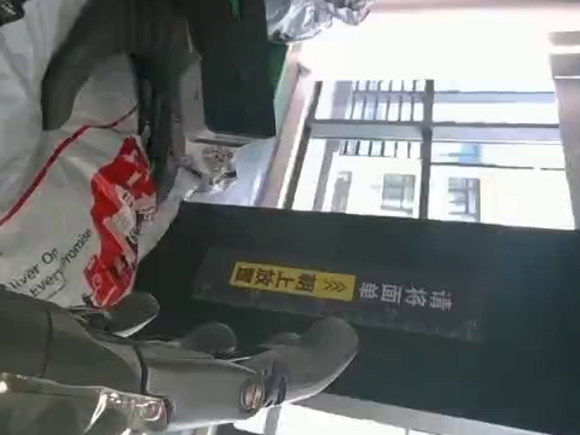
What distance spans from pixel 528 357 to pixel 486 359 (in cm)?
2.1

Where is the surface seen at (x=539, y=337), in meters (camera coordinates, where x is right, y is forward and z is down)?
(0.131, 0.300, 0.064)

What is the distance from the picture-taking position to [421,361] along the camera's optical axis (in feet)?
0.987

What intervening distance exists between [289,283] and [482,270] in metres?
0.115

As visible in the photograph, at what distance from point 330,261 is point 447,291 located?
0.072m

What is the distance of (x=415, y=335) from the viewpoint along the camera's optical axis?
1.019 ft

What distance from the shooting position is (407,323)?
31.5 cm

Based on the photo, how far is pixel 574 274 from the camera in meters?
0.318

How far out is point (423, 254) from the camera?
1.120ft

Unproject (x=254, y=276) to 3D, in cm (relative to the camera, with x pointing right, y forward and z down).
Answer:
(-2.5, 34.9, 3.9)

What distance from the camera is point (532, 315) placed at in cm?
30.7

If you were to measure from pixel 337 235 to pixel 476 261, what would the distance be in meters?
0.086

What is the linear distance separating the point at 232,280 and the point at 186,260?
40 mm

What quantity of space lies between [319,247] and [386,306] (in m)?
0.060

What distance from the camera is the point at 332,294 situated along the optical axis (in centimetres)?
33.3

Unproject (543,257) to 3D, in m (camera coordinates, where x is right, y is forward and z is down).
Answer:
(0.146, 0.327, 0.023)

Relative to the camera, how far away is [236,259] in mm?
360

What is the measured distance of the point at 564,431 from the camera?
0.891ft
